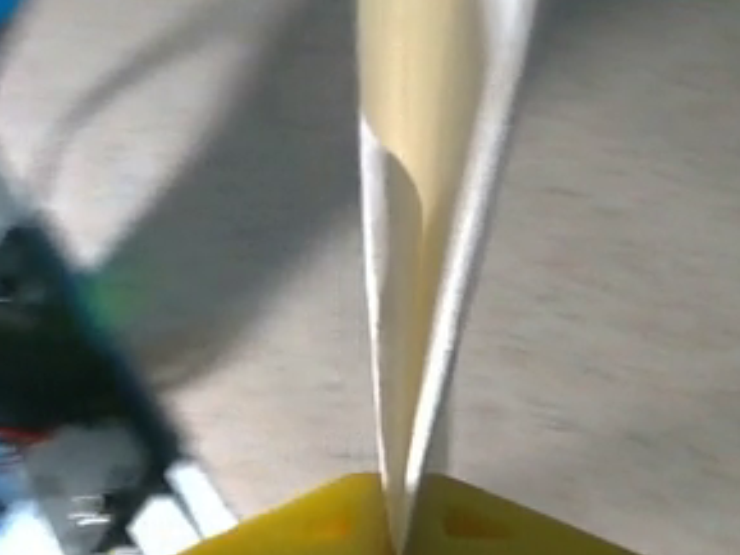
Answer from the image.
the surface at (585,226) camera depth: 35 cm
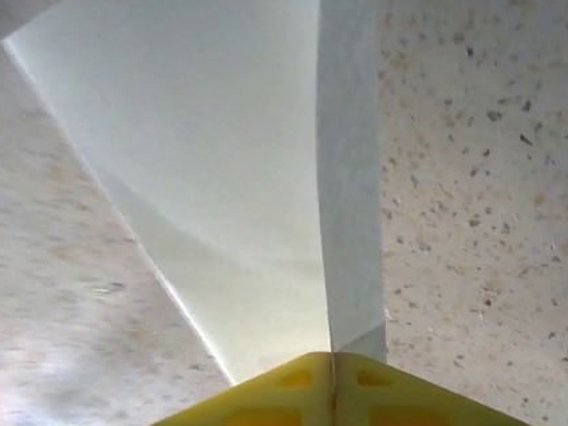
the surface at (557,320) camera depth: 16 cm
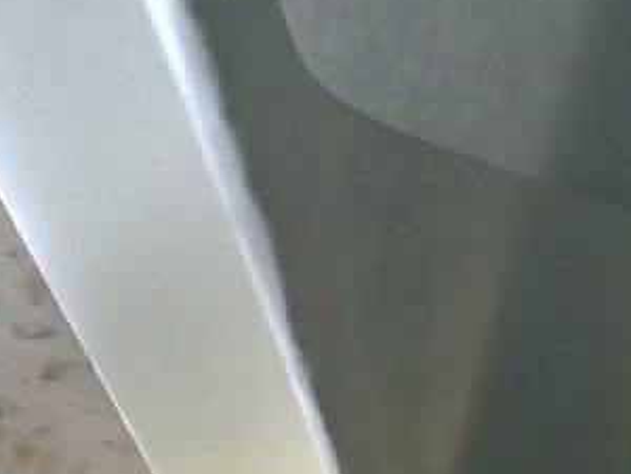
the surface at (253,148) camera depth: 9 cm
